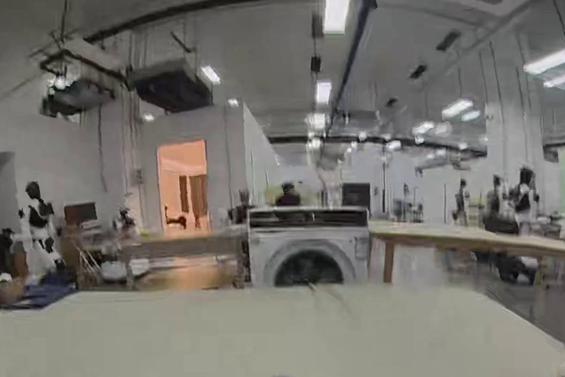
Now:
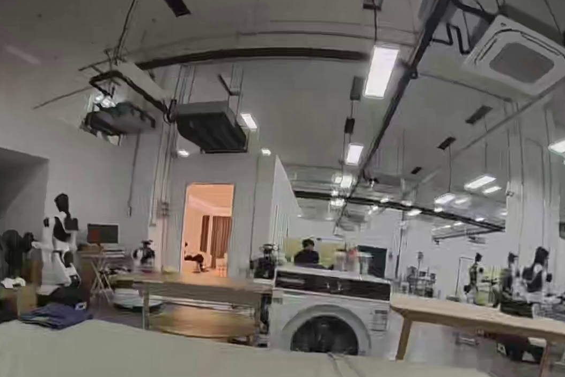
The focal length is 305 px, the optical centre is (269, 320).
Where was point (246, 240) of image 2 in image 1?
[225, 193]
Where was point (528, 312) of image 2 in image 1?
[516, 231]
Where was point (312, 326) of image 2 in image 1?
[295, 263]
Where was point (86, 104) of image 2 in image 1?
[41, 90]
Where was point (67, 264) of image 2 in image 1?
[49, 249]
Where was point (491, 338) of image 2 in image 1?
[484, 262]
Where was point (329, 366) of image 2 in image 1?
[307, 295]
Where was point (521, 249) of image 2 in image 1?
[506, 171]
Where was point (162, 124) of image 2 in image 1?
[121, 93]
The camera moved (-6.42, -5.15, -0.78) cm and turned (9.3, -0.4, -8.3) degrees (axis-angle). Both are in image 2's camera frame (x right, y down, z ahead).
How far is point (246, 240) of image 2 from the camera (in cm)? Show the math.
Same point in image 1: (225, 193)
Lens distortion: too large to triangulate
Depth: about 635.0 cm
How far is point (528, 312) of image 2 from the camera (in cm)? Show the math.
Same point in image 1: (516, 231)
Lens distortion: too large to triangulate
Depth: about 166.5 cm
